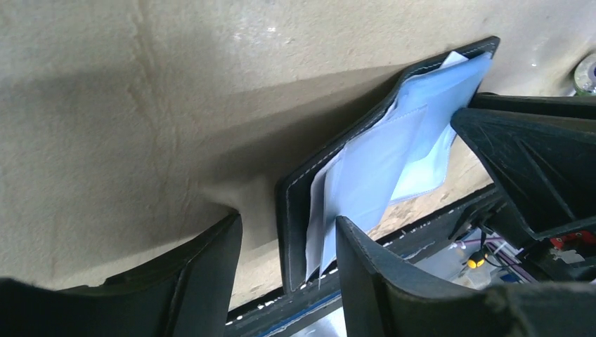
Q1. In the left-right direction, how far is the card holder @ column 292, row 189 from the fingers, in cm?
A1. Right: 0.4 centimetres

